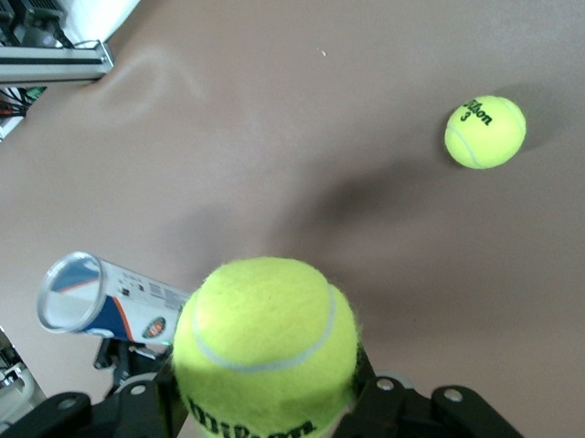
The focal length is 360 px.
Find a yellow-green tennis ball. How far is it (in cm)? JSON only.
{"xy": [486, 128], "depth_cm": 30.9}
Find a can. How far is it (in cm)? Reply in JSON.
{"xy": [90, 296], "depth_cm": 33.8}
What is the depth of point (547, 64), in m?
0.323
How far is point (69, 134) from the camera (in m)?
0.687
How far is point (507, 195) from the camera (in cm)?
37.8
